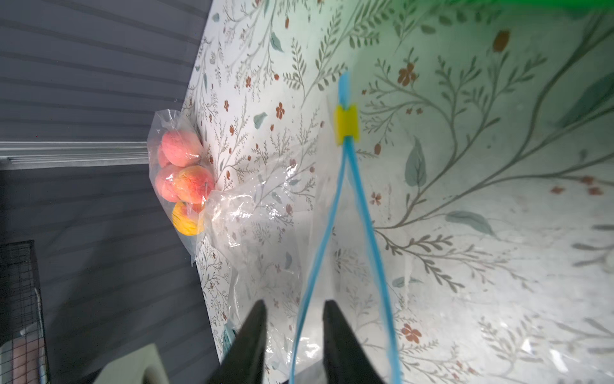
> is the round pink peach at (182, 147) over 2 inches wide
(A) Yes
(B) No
A
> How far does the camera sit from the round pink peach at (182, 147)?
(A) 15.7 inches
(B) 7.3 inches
A
